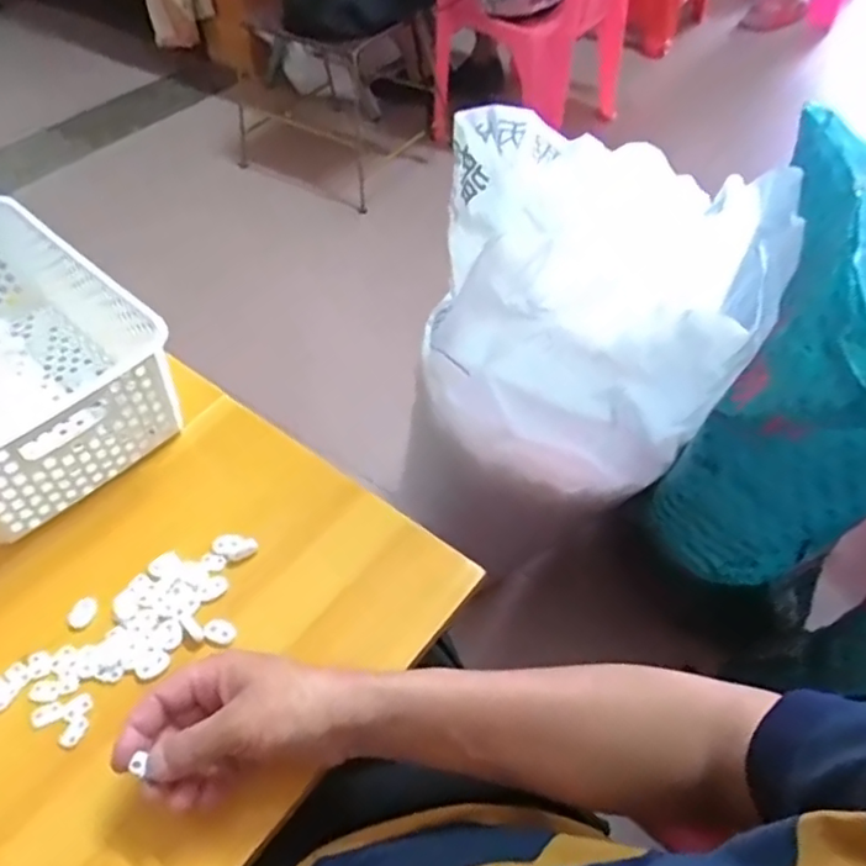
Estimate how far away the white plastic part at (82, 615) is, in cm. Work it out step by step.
Opposite edges: (94, 598), (72, 629)
Real span ~ 2.8 cm
Apparent span = sqrt((94 - 72)**2 + (629 - 598)**2) = 38 px
Focal length ~ 720 px
Distance = focal length * real span / apparent span = 720 * 2.8 / 38 = 53.1 cm
